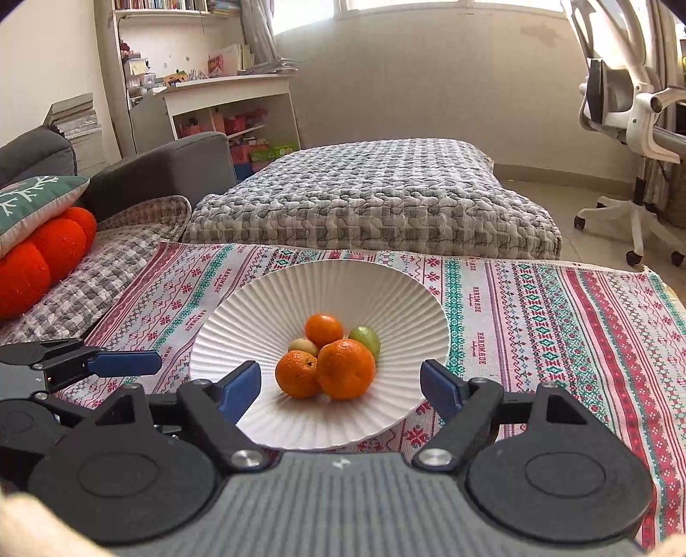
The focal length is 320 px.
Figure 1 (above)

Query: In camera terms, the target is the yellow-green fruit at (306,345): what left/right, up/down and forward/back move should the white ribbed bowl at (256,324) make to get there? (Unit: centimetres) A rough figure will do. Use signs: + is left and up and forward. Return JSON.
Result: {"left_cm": -5, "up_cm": -1, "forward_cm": -4}
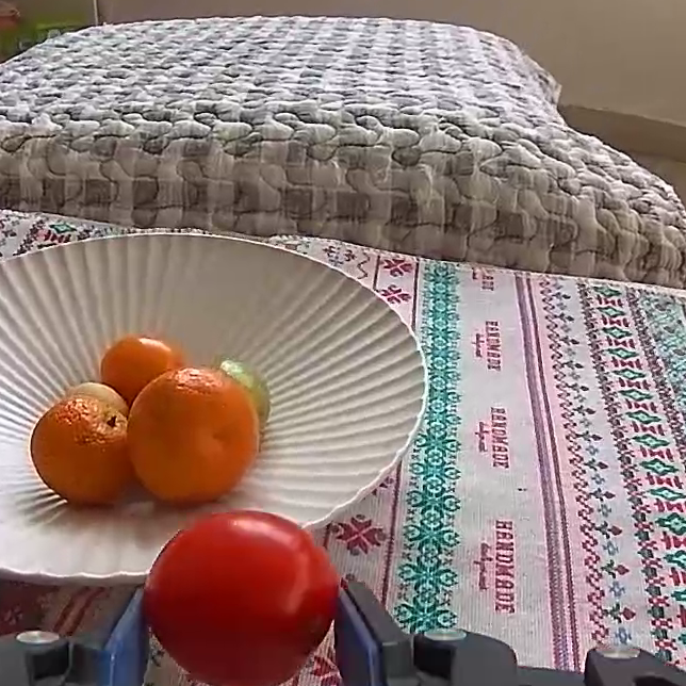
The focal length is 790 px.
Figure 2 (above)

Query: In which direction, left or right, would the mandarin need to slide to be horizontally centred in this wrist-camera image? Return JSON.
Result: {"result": "right"}
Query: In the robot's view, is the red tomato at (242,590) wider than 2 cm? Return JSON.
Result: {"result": true}
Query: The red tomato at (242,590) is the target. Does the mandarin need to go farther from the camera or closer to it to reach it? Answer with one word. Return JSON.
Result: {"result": "closer"}
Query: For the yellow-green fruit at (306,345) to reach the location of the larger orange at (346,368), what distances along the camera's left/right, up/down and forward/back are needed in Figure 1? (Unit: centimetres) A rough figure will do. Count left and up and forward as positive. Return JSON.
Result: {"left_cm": -3, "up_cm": -1, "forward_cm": -5}
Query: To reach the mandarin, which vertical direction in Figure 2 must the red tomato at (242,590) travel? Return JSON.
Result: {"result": "up"}
